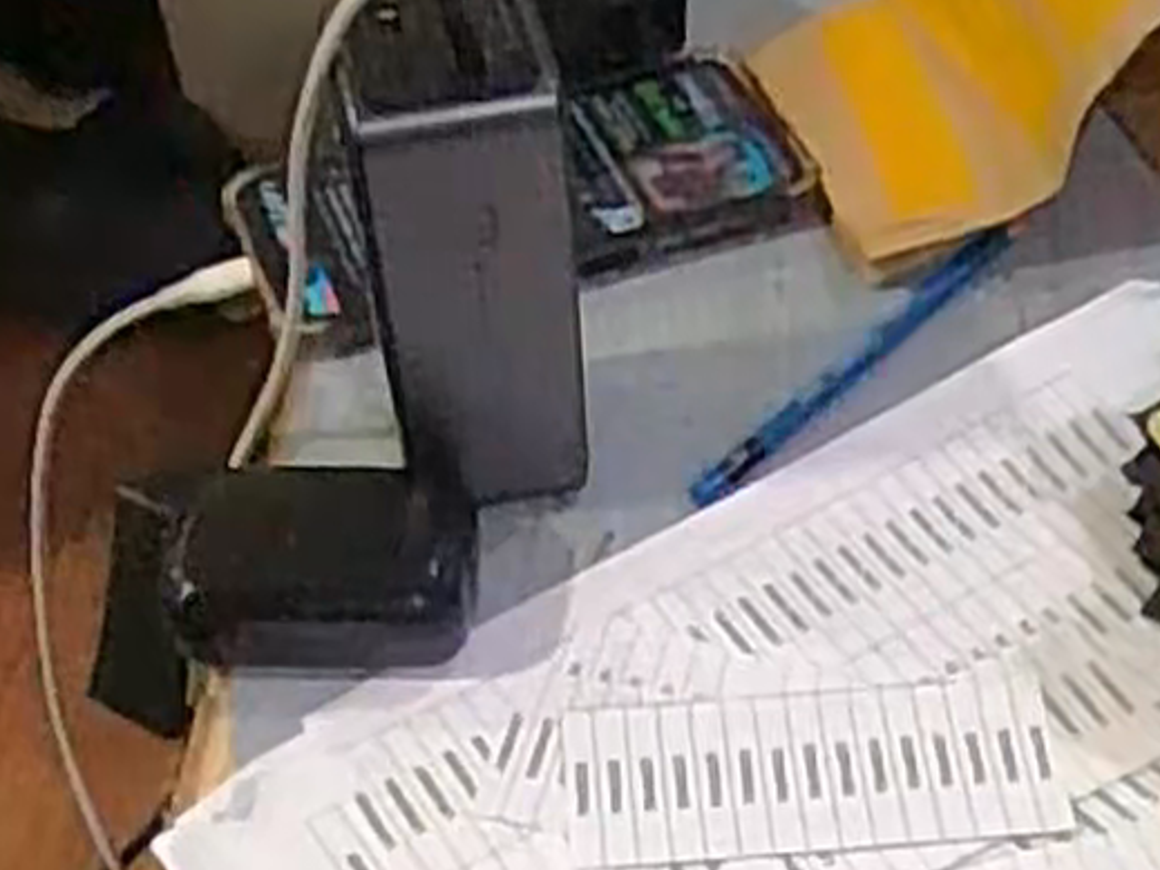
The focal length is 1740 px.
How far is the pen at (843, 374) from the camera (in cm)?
48.9
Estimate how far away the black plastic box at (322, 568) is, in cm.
43.8
